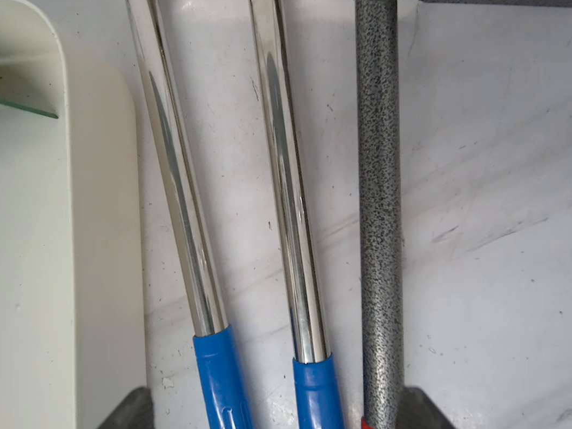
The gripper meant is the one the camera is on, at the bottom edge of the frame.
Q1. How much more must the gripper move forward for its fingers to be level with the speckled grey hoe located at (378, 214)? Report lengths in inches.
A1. About 4.3 in along the axis.

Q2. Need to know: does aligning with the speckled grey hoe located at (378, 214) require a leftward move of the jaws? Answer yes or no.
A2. no

